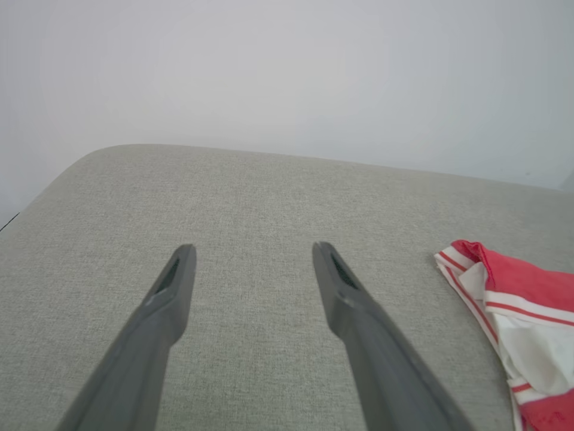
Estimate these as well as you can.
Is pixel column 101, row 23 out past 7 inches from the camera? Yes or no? yes
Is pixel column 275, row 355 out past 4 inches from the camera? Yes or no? yes
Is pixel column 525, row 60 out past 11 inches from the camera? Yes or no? yes
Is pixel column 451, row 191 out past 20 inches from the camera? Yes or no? no
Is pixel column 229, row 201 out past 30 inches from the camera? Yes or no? no
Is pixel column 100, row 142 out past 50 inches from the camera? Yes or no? no
